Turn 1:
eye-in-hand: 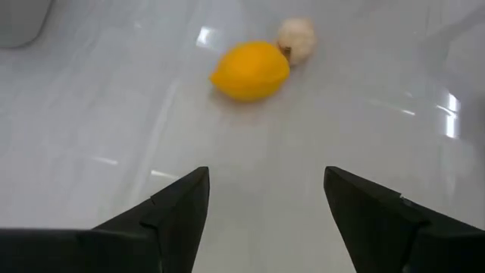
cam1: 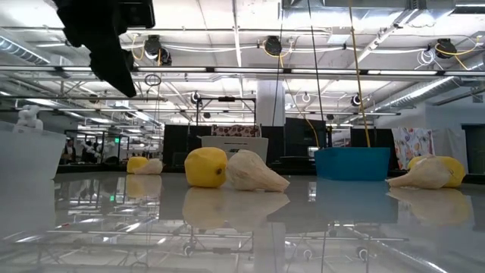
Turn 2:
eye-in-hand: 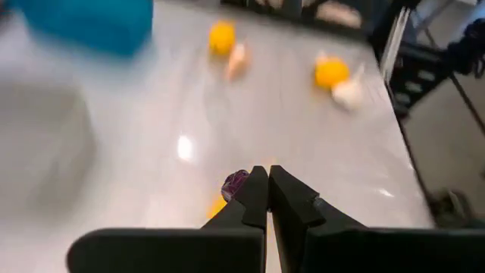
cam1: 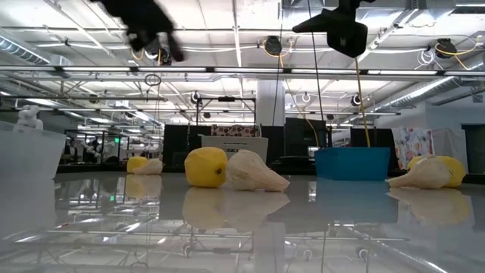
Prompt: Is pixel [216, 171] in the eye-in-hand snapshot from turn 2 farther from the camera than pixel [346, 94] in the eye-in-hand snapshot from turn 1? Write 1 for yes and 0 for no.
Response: 1

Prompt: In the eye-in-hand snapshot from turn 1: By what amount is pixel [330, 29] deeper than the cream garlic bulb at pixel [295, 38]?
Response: 6 centimetres

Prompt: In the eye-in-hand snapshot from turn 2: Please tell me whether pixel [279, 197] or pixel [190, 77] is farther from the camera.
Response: Pixel [190, 77]

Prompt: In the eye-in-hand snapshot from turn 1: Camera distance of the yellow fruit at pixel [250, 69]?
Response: 21 centimetres

